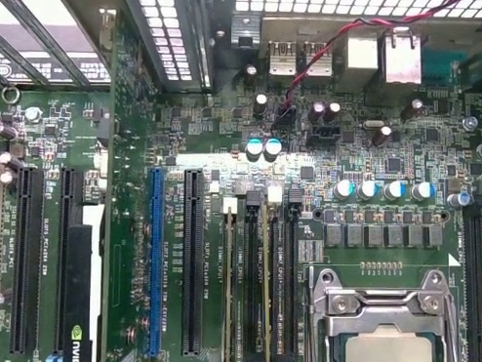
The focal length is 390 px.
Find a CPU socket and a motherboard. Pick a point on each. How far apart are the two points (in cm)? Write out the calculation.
CPU socket: at (391, 349), depth ~ 18.7 cm
Motherboard: at (373, 149), depth ~ 20.2 cm
Gap across the image ~ 10.0 cm
Depth gap = 20.2 - 18.7 = 1.5 cm
Distance = sqrt(gap across the image**2 + depth gap**2) = sqrt(10.0**2 + 1.5**2) = 10.1 cm
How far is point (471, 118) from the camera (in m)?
0.202
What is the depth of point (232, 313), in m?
0.191
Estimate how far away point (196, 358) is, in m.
0.191
